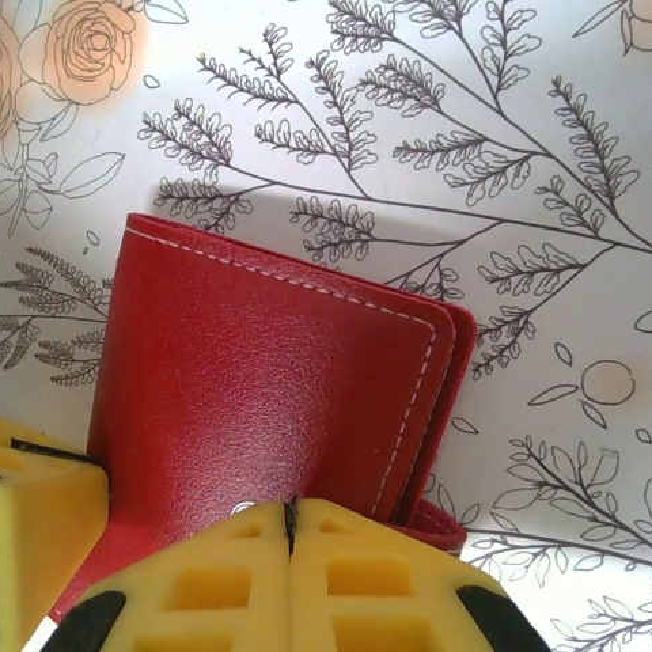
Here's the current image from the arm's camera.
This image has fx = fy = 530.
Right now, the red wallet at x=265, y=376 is 3 cm from the gripper tips.
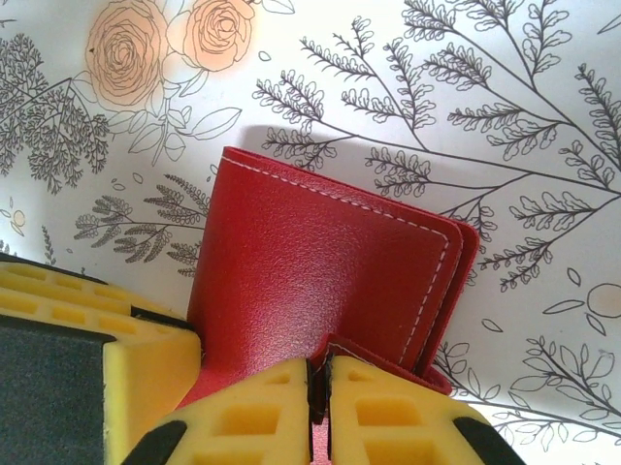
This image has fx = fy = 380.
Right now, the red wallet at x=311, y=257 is 3 cm from the gripper tips.
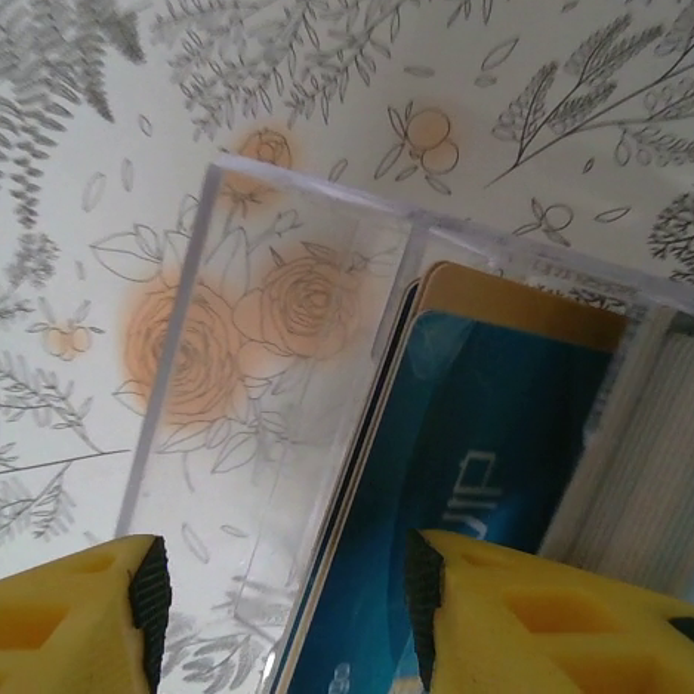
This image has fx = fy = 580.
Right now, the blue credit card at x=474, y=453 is 3 cm from the gripper tips.
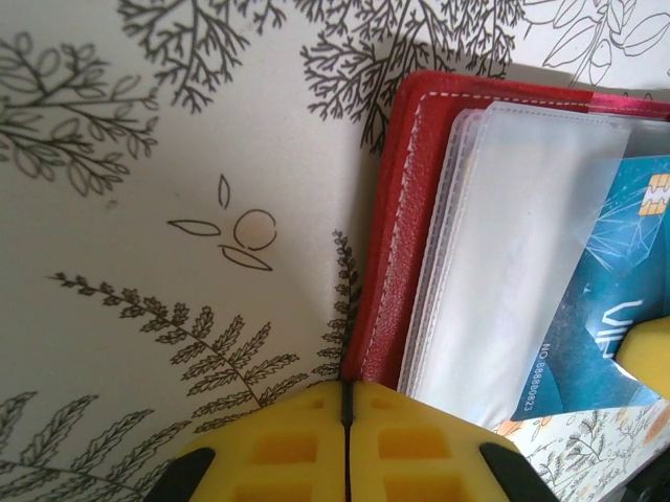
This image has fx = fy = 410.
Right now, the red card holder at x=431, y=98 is 7 cm from the gripper tips.
